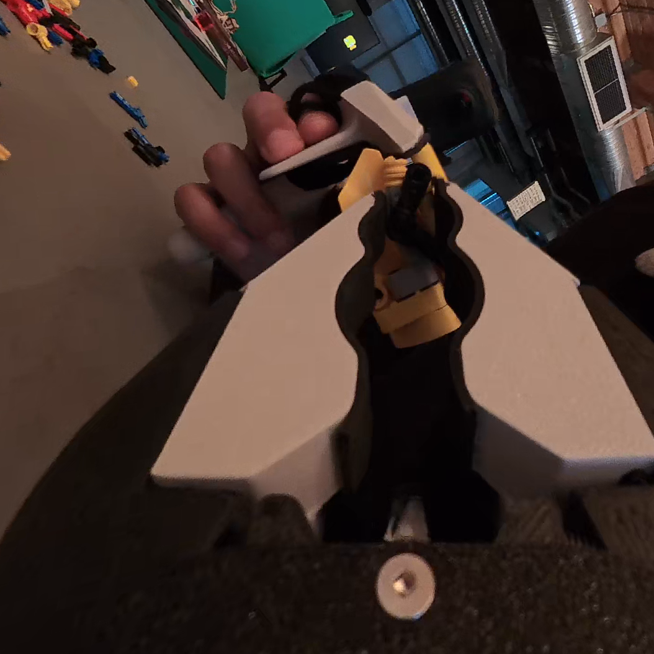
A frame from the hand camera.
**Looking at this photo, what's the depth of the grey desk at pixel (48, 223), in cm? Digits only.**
24.2

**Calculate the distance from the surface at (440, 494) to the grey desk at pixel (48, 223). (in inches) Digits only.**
9.5

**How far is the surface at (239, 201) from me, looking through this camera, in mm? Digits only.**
233

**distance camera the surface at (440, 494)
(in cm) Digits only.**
30.0

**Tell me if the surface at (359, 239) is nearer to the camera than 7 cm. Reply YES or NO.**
NO

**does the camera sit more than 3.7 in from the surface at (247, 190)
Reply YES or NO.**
YES

